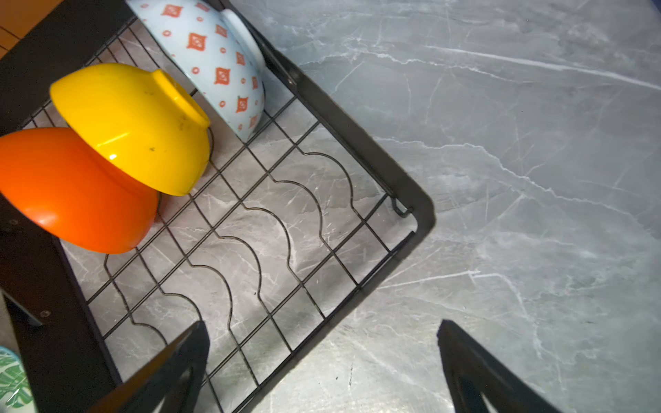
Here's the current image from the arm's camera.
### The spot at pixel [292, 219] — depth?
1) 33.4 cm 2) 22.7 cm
2) 22.7 cm

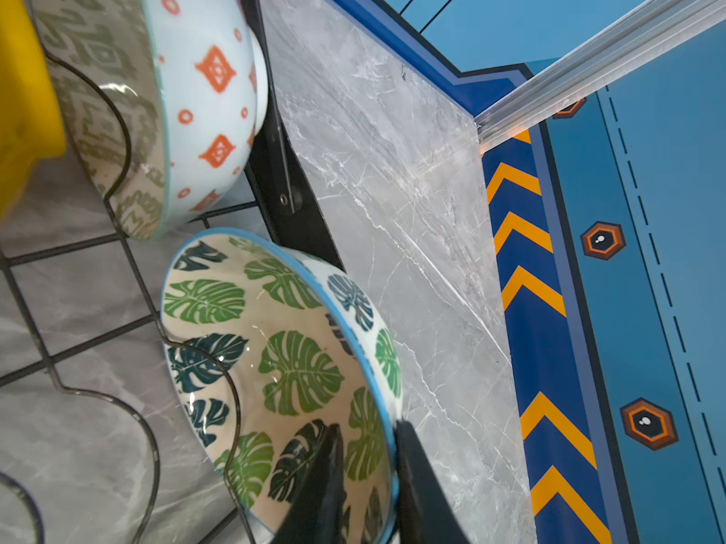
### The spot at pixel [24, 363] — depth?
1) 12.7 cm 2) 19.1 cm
1) 12.7 cm

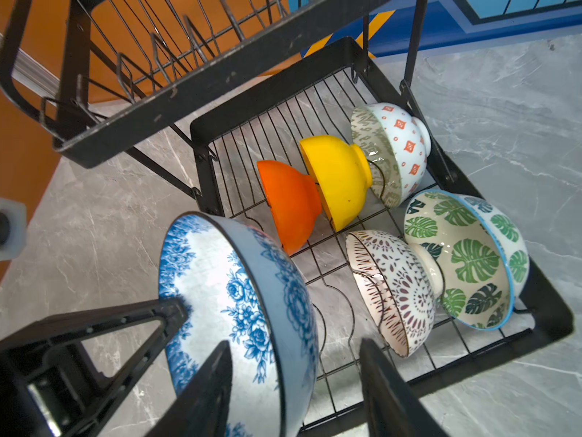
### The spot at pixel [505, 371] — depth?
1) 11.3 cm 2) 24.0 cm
2) 24.0 cm

